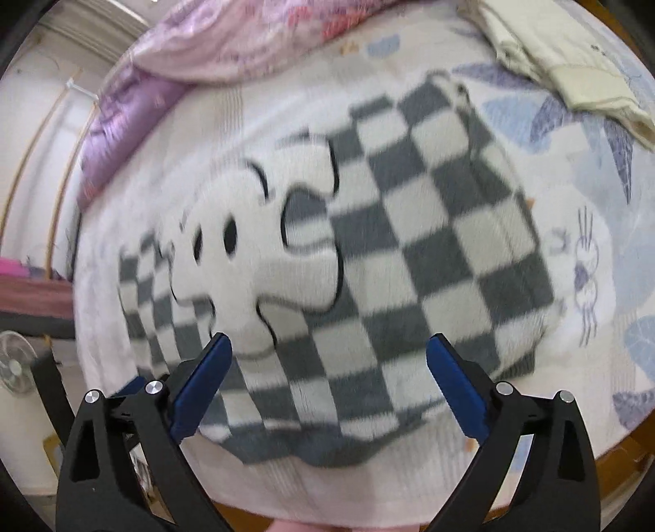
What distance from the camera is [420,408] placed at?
0.153m

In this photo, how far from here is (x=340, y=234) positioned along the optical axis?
19.4 cm

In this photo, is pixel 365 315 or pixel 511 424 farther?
pixel 365 315

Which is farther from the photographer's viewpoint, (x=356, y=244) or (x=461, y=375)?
(x=356, y=244)

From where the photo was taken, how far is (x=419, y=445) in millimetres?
149

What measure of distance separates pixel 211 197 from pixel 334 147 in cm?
15.5

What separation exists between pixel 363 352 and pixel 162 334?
0.834 feet

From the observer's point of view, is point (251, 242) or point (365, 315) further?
point (251, 242)

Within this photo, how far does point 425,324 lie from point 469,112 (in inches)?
7.29

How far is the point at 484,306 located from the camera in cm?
14.6

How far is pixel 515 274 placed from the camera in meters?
0.138

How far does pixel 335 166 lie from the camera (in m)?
0.204

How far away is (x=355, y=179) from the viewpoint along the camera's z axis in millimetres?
193

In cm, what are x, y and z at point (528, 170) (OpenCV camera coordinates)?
(16.3, -7.6, 14.2)

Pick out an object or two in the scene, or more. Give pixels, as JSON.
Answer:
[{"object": "cream folded cloth", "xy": [565, 61]}, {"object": "fan", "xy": [16, 365]}]

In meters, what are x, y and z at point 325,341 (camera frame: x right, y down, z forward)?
(-0.001, 0.060, 0.189)

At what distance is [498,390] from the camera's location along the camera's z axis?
60 millimetres

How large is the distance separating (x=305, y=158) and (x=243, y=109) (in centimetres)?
14.9
